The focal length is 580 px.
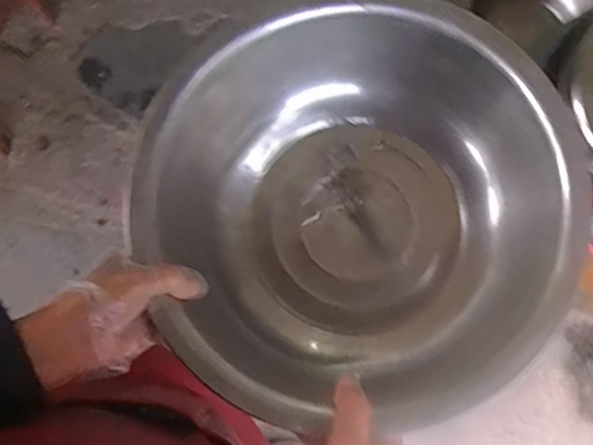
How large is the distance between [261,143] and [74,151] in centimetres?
100.0

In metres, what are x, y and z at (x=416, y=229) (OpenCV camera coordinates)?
(0.126, 0.008, 0.591)

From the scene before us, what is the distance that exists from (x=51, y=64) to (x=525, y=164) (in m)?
1.379

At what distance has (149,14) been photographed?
148.7cm

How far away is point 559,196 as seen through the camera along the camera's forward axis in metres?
0.473

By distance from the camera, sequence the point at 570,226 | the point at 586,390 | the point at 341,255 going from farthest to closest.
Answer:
the point at 586,390 > the point at 341,255 > the point at 570,226

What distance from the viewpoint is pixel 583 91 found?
78.0cm

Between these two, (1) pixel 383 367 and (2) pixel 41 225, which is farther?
(2) pixel 41 225

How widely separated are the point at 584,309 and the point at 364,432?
1.097 metres

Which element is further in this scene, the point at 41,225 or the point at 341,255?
the point at 41,225

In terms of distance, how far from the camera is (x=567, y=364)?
1.323m

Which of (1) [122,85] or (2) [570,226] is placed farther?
(1) [122,85]

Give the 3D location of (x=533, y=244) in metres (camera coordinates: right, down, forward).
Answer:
(0.210, 0.020, 0.493)

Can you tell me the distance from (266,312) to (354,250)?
110 millimetres

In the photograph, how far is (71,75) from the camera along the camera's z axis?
1.499 meters

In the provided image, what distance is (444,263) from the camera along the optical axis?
0.575 meters

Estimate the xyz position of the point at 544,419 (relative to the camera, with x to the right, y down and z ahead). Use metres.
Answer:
(0.583, 0.461, 1.299)

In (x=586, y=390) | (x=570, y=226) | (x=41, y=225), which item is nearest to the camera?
(x=570, y=226)

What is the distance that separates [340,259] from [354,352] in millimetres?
95

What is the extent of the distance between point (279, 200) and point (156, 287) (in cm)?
17.6

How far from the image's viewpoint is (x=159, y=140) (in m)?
0.508

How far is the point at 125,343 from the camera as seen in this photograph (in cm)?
46.6

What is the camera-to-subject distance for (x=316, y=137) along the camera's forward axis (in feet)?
1.996
